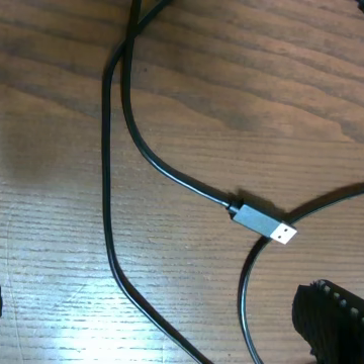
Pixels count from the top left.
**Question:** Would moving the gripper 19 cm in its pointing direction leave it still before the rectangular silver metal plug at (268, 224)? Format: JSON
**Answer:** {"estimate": false}

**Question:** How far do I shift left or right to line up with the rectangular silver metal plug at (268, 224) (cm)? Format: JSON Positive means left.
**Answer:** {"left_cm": -7.2}

